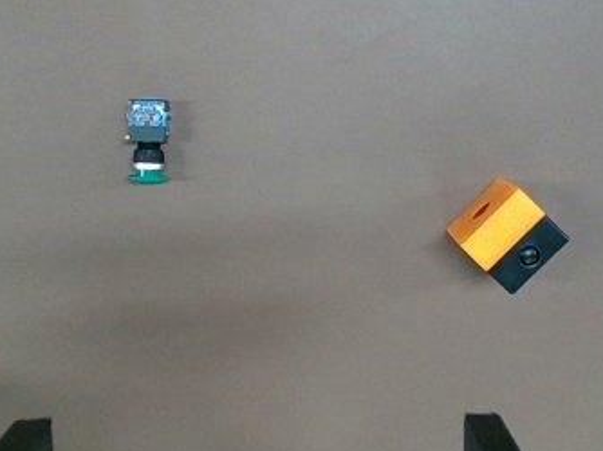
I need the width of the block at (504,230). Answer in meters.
I'd put it at 0.085 meters.
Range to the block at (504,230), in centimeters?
Close to 60.3 centimeters.
